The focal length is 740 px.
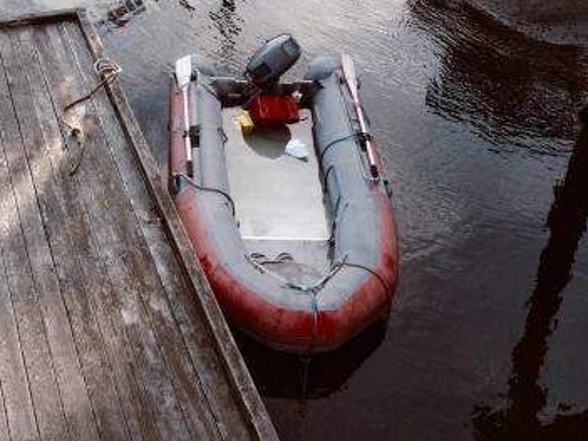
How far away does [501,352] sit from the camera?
698 cm

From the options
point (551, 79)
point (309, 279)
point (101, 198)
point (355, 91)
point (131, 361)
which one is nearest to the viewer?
point (131, 361)

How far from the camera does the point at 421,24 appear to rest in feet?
36.8

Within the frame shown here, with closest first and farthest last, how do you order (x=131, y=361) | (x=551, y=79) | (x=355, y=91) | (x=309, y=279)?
(x=131, y=361) → (x=309, y=279) → (x=355, y=91) → (x=551, y=79)

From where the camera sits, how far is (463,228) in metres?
8.03

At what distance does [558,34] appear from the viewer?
11107mm

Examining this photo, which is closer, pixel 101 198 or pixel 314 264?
pixel 101 198

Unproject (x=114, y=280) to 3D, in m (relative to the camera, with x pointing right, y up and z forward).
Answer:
(-1.16, -0.39, 4.74)

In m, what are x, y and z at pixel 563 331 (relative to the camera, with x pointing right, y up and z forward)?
(2.37, -0.96, 7.27)

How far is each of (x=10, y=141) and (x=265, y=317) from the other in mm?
2432

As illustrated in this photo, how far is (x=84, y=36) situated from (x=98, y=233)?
9.00 feet

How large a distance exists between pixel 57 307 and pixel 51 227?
74 centimetres

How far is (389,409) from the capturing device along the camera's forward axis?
20.9 ft

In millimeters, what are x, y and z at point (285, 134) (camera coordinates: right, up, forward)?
(-100, 926, 8019)

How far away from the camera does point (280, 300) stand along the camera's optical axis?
578cm

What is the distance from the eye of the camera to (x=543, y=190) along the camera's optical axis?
863 centimetres

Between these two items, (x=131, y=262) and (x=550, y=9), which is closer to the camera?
(x=131, y=262)

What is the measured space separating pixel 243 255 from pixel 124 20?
580 centimetres

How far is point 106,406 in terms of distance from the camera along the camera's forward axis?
4061 millimetres

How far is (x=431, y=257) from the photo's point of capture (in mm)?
7632

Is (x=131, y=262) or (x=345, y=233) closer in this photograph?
(x=131, y=262)

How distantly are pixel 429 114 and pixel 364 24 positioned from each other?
2.29 m

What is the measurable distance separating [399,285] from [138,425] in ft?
12.3
